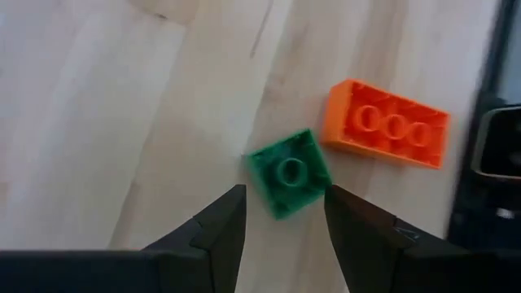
<question>How do I reposition the tool tip sideways and up or down so it's aimed at the orange three-stud block at pixel (387,124)? (Unit: cm) A rough figure will do. Don't use digits.</question>
<answer>Five centimetres right / two centimetres up</answer>
<question>In this picture, how far from the camera is the small green studded block at pixel (290,172)? (Unit: cm) A rough figure will do. Don't use digits.</question>
<answer>Twelve centimetres</answer>
<question>gripper pushed 7 centimetres where it points... still short of the orange three-stud block at pixel (387,124)? Return a boolean.</question>
<answer>False</answer>
